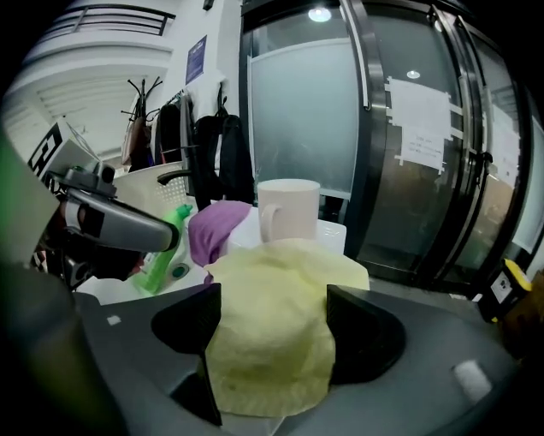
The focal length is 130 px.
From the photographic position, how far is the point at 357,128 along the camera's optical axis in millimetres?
660

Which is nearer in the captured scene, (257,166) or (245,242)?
(245,242)

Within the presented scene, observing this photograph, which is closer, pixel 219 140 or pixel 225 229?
pixel 225 229

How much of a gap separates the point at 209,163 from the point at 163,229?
59.3 centimetres

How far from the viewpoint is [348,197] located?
0.855 metres

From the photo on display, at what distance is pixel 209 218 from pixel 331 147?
0.920 m

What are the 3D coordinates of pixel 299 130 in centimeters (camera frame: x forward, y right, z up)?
(87.0, 21.0, 66.3)

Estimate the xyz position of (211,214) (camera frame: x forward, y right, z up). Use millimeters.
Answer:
(292, -143, 8)

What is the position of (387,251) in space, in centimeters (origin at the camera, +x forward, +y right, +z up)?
(80.9, 92.0, -26.0)

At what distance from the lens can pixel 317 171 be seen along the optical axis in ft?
3.049

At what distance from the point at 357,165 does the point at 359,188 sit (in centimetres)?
15.0

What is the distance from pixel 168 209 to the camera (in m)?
0.304

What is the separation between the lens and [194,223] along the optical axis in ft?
0.929

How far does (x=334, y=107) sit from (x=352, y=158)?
38.2 cm

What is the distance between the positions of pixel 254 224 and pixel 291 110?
1.031 metres

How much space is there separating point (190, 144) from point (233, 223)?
55.0 centimetres

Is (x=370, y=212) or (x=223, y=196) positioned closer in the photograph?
(x=223, y=196)

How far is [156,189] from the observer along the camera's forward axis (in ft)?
0.875

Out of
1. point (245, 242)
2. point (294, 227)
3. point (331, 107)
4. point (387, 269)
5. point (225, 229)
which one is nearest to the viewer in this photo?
point (294, 227)

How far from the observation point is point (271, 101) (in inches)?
33.97

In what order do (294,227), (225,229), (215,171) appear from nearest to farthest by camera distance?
(294,227) → (225,229) → (215,171)

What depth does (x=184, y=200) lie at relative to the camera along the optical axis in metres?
0.335

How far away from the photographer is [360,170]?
0.701m
